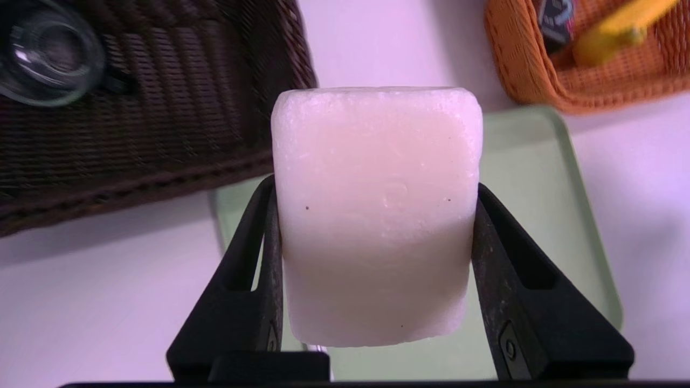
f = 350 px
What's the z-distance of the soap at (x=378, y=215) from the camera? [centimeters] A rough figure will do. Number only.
11
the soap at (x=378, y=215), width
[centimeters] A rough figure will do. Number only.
6
